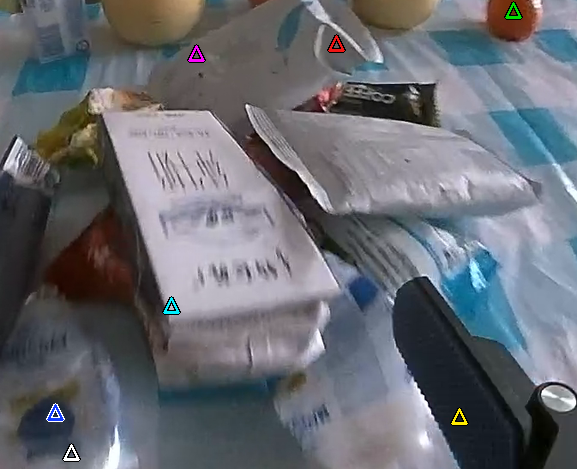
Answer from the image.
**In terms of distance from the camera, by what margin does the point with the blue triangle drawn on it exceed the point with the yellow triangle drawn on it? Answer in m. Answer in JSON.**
{"estimate_m": 0.09}

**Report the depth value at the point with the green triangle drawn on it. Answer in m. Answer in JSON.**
{"estimate_m": 0.39}

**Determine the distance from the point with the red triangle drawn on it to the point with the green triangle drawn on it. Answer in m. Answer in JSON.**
{"estimate_m": 0.22}

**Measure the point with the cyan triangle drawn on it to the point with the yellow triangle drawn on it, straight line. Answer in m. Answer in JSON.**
{"estimate_m": 0.08}

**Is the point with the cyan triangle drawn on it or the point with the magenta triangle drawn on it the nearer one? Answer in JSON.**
{"estimate": "point with the cyan triangle drawn on it"}

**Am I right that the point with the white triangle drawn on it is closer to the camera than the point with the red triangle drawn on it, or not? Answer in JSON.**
{"estimate": true}

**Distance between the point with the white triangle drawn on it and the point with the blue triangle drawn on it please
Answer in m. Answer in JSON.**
{"estimate_m": 0.02}

